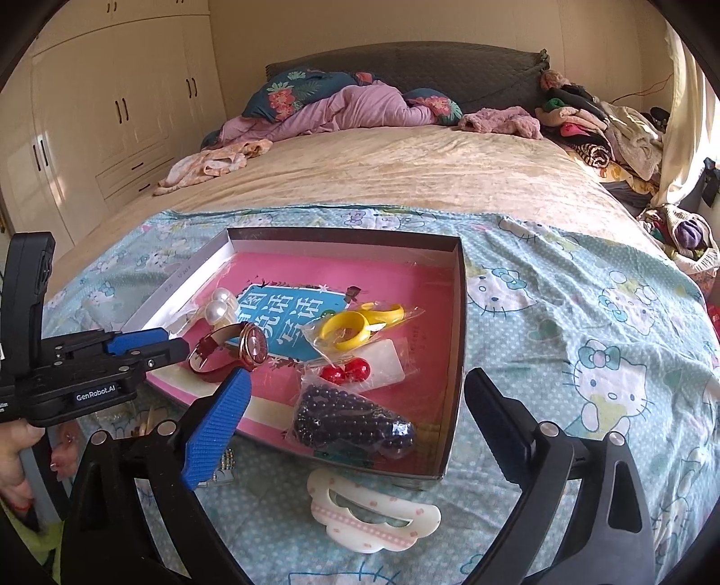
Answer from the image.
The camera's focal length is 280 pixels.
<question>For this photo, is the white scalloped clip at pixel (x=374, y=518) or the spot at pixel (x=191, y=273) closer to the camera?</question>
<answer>white scalloped clip at pixel (x=374, y=518)</answer>
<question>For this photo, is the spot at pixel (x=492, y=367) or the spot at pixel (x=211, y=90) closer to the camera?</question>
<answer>spot at pixel (x=492, y=367)</answer>
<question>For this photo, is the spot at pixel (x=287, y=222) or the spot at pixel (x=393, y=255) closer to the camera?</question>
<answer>spot at pixel (x=393, y=255)</answer>
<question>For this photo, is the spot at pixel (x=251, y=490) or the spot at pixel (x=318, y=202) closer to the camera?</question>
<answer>spot at pixel (x=251, y=490)</answer>
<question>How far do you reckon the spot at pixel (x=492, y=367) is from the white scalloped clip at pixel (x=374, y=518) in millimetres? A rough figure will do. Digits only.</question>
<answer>135</answer>
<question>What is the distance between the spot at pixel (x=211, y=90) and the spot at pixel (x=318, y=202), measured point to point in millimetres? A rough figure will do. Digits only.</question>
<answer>2762</answer>
